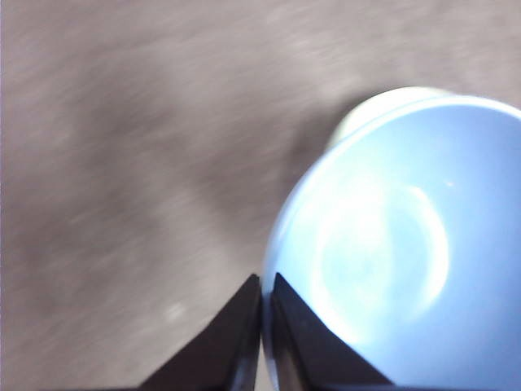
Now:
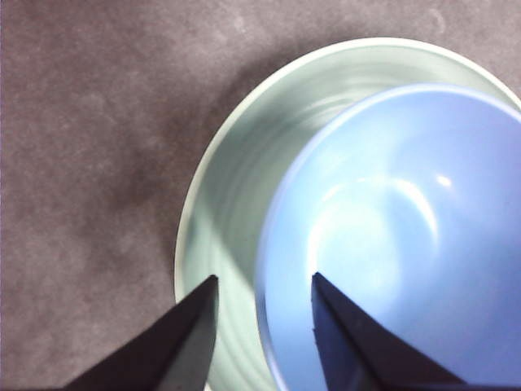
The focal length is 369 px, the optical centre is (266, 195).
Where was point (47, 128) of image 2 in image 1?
[266, 112]
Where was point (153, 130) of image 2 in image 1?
[311, 121]
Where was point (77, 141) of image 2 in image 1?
[278, 120]
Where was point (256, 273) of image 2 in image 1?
moved
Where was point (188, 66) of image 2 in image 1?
[328, 95]
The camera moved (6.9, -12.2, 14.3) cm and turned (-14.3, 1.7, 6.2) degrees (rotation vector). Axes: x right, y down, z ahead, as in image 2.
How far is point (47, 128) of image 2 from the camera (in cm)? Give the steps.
Same point in image 1: (266, 112)
Lens distortion: small
Without the rotation = (266, 112) rotated by (14.3, -1.7, -6.2) degrees = (239, 8)
Disparity in x = 239 - 47 = 192 px
Pixels from centre = 239 - 266 = -27 px
Depth = (focal length * move right - pixels from centre * move ahead) / disparity = (369 * 6.9 - (-27) * 14.3) / 192 = (2546.1 - (-386.1)) / 192 = 2932.2 / 192 = 15.3 cm
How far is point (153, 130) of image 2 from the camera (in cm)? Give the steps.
Same point in image 1: (311, 121)
Lens distortion: small
Without the rotation = (311, 121) rotated by (14.3, -1.7, -6.2) degrees = (289, 14)
Disparity in x = 289 - 153 = 136 px
Pixels from centre = 289 - 266 = 23 px
Depth = (focal length * move right - pixels from centre * move ahead) / disparity = (369 * 6.9 - 23 * 14.3) / 136 = (2546.1 - 328.9) / 136 = 2217.2 / 136 = 16.3 cm
